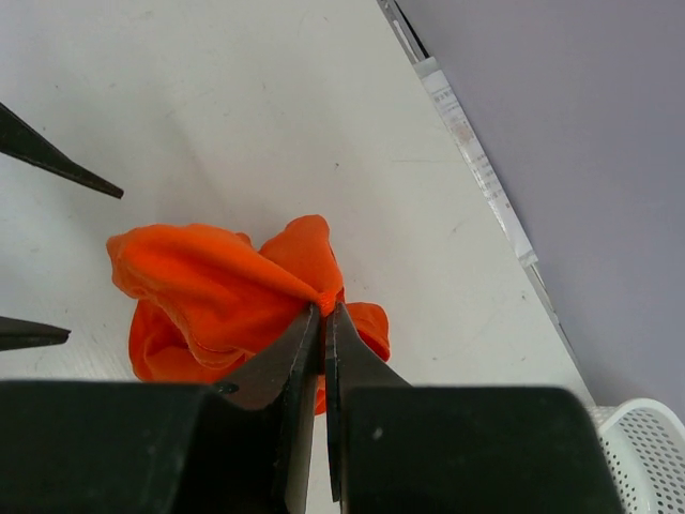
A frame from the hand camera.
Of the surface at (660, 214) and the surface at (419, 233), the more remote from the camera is the surface at (419, 233).
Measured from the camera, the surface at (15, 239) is 0.405 meters away.
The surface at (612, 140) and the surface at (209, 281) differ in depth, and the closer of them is the surface at (209, 281).
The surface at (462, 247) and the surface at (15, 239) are 0.498 meters apart.
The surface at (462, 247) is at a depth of 0.548 meters.
